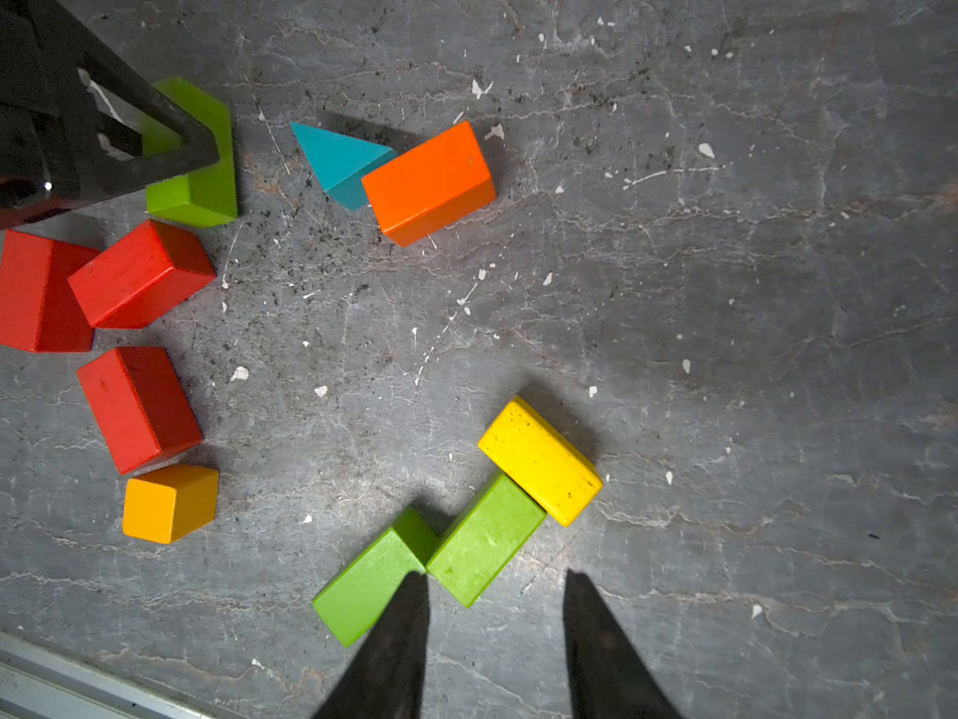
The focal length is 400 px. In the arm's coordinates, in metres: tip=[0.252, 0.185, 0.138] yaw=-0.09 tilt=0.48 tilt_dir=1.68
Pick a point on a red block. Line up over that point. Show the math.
Red block: at (156, 268)
Spot straight below the gripper: (527, 472)
Gap right in the picture ≈ -0.195 m
Gap up in the picture ≈ 0.094 m
Picture right, in the arm's axes = (cos(yaw), sin(yaw)) = (cos(-0.09), sin(-0.09)) = (0.996, -0.090)
Picture up, in the arm's axes = (-sin(yaw), cos(yaw)) = (0.090, 0.996)
Move = gap right * picture right + gap up * picture up = -0.195 * (0.996, -0.090) + 0.094 * (0.090, 0.996) = (-0.186, 0.111) m
Goal = tip + move = (0.252, 0.185) + (-0.186, 0.111) = (0.066, 0.296) m
Distance to move = sqrt((-0.186)^2 + 0.111^2) = 0.217 m
Lined up already (within 0.02 m)? 0.217 >= 0.02, so no
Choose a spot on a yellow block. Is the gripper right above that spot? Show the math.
Yellow block: at (543, 462)
Spot straight below the gripper: (527, 472)
Gap right in the picture ≈ 0.009 m
Gap up in the picture ≈ 0.005 m
Picture right, in the arm's axes = (cos(yaw), sin(yaw)) = (cos(-0.09), sin(-0.09)) = (0.996, -0.090)
Picture up, in the arm's axes = (-sin(yaw), cos(yaw)) = (0.090, 0.996)
Move = gap right * picture right + gap up * picture up = 0.009 * (0.996, -0.090) + 0.005 * (0.090, 0.996) = (0.009, 0.004) m
Goal = tip + move = (0.252, 0.185) + (0.009, 0.004) = (0.261, 0.189) m
Distance to move = sqrt(0.009^2 + 0.004^2) = 0.010 m
Lined up (within 0.02 m)? 0.010 < 0.02, so yes
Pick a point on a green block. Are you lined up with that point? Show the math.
Green block: at (499, 520)
Spot straight below the gripper: (527, 472)
Gap right in the picture ≈ -0.013 m
Gap up in the picture ≈ -0.022 m
Picture right, in the arm's axes = (cos(yaw), sin(yaw)) = (cos(-0.09), sin(-0.09)) = (0.996, -0.090)
Picture up, in the arm's axes = (-sin(yaw), cos(yaw)) = (0.090, 0.996)
Move = gap right * picture right + gap up * picture up = -0.013 * (0.996, -0.090) + (-0.022) * (0.090, 0.996) = (-0.015, -0.021) m
Goal = tip + move = (0.252, 0.185) + (-0.015, -0.021) = (0.237, 0.164) m
Distance to move = sqrt((-0.015)^2 + (-0.021)^2) = 0.026 m
Lined up (within 0.02 m)? 0.026 >= 0.02, so no
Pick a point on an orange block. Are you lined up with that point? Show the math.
Orange block: at (431, 186)
Spot straight below the gripper: (527, 472)
Gap right in the picture ≈ -0.047 m
Gap up in the picture ≈ 0.129 m
Picture right, in the arm's axes = (cos(yaw), sin(yaw)) = (cos(-0.09), sin(-0.09)) = (0.996, -0.090)
Picture up, in the arm's axes = (-sin(yaw), cos(yaw)) = (0.090, 0.996)
Move = gap right * picture right + gap up * picture up = -0.047 * (0.996, -0.090) + 0.129 * (0.090, 0.996) = (-0.035, 0.133) m
Goal = tip + move = (0.252, 0.185) + (-0.035, 0.133) = (0.217, 0.318) m
Distance to move = sqrt((-0.035)^2 + 0.133^2) = 0.138 m
Lined up (within 0.02 m)? 0.138 >= 0.02, so no
